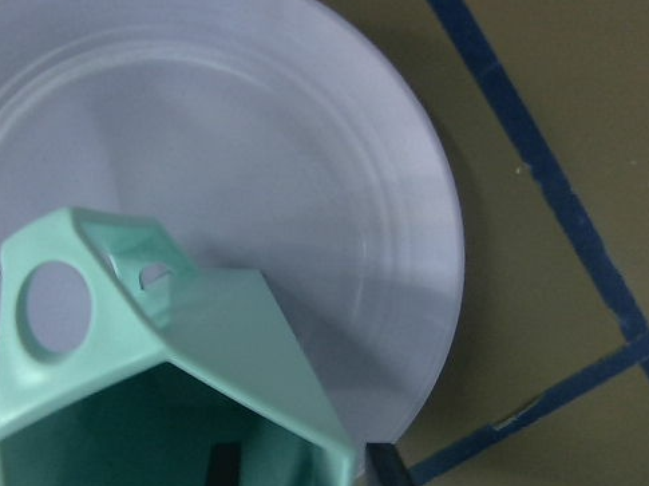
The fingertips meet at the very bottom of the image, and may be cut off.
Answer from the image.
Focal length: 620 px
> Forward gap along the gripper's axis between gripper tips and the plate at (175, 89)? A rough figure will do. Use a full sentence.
Measured along the approach axis, the fingertips are short of the plate at (175, 89) by 6 cm.
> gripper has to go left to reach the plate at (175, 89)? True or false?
True.
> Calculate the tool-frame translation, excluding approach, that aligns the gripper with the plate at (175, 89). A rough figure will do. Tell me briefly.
It's 4 cm left and 11 cm up.
